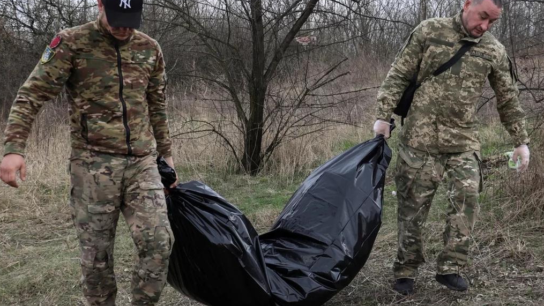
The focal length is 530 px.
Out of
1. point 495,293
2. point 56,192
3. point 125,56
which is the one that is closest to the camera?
point 125,56

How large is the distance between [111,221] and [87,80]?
696 millimetres

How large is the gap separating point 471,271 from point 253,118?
161 inches

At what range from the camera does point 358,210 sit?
120 inches

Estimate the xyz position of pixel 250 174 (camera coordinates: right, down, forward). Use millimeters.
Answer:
(-297, 299, 7196)

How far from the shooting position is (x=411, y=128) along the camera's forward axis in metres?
3.30

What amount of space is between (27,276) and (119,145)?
81.1 inches

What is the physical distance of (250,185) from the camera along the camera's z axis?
267 inches

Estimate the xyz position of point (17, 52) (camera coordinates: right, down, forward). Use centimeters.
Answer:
(-549, -218, 1162)

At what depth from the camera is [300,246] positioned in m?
2.98

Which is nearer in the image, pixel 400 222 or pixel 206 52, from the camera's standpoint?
pixel 400 222

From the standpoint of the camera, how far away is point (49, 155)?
722 centimetres

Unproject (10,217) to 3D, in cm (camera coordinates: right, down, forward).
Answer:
(-271, 68, 559)

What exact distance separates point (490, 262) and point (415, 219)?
2.92 ft

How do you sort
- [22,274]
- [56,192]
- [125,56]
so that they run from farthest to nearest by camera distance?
[56,192] → [22,274] → [125,56]

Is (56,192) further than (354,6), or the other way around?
(354,6)

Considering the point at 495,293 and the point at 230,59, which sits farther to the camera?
the point at 230,59

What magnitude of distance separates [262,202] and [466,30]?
10.9ft

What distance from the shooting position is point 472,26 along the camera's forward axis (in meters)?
3.08

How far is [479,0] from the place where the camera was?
3012 mm

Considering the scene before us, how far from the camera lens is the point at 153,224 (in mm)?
2573

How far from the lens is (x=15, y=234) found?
5.20m

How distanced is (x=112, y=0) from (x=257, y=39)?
15.2ft
